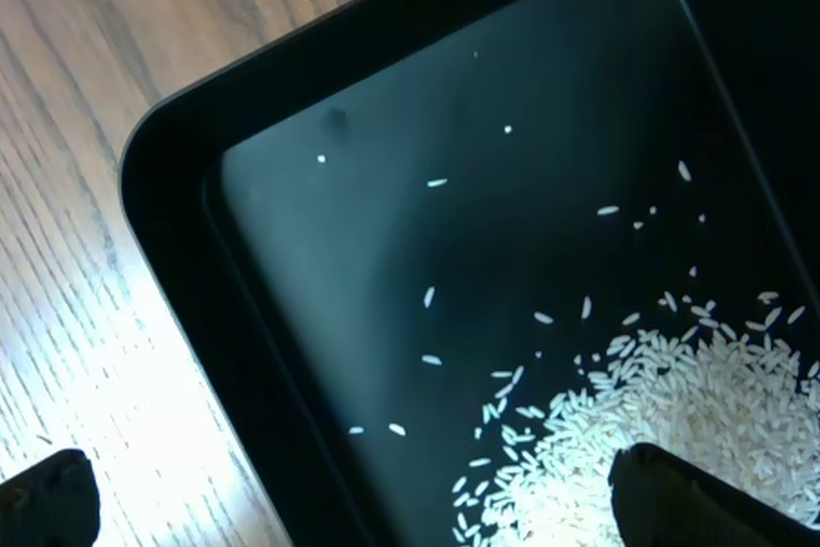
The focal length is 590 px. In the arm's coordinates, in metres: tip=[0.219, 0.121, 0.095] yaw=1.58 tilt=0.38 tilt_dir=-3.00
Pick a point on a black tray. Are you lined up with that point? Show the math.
Black tray: pixel (681, 42)
Going straight down, the gripper lands at: (363, 348)
Offset right in the image ≈ 0.098 m
Offset up in the image ≈ 0.098 m
Image right, in the arm's axes = (cos(yaw), sin(yaw)) = (cos(1.58), sin(1.58)) = (-0.009, 1.000)
Image up, in the arm's axes = (-sin(yaw), cos(yaw)) = (-1.000, -0.009)
Move = offset right * image right + offset up * image up = 0.098 * (-0.009, 1.000) + 0.098 * (-1.000, -0.009) = (-0.099, 0.097) m
New position = tip + move = (0.219, 0.121) + (-0.099, 0.097) = (0.120, 0.218) m
Length of the move = sqrt((-0.099)^2 + 0.097^2) = 0.139 m
Lined up (within 0.02 m)? 0.139 >= 0.02, so no
